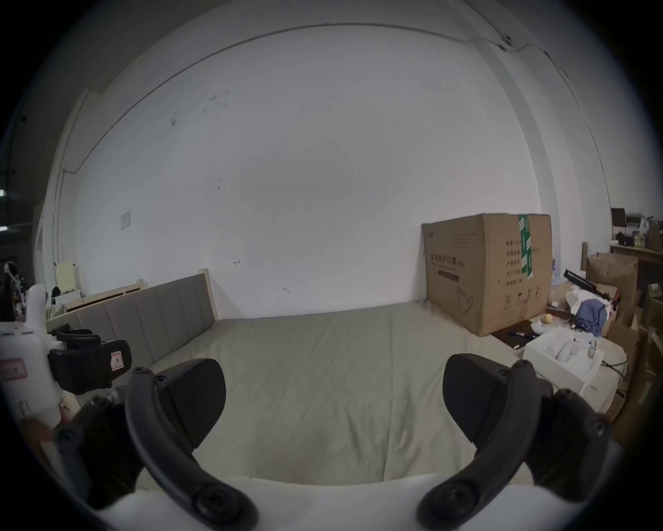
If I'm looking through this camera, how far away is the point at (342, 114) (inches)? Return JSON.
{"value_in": 42.9}

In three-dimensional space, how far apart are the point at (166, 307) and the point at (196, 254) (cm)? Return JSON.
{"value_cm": 55.2}

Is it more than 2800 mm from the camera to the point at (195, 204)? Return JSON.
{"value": false}

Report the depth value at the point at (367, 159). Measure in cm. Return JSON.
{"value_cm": 113.1}

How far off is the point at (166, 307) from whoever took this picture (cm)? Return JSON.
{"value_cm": 79.3}

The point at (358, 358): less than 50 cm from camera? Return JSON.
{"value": false}

